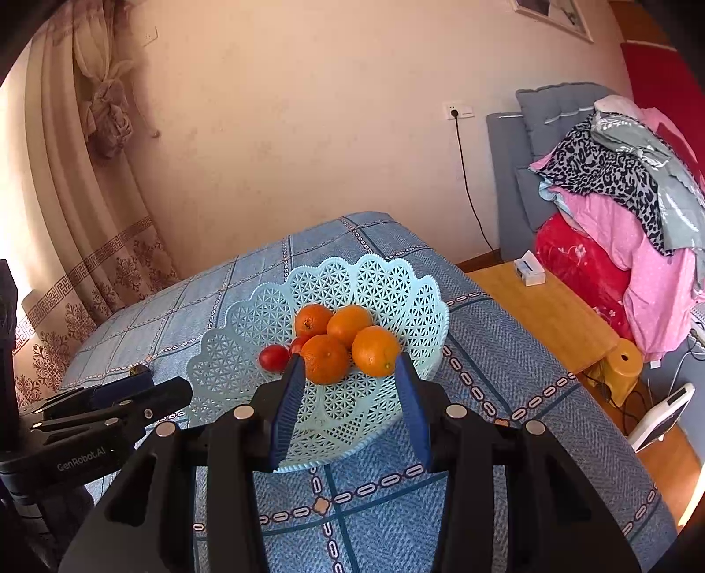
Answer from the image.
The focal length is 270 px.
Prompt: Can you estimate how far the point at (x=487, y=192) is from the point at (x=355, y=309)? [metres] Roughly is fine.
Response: 1.39 metres.

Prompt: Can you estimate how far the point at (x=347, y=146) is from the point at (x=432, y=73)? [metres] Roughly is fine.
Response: 0.58 metres.

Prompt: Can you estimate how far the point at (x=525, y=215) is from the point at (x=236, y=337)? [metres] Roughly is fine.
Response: 1.40 metres.

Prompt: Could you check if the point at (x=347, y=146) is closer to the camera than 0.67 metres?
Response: Nope.

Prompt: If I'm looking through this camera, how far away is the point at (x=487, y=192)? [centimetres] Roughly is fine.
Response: 127 centimetres.

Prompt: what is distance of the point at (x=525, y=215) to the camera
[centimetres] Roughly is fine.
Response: 113 centimetres.

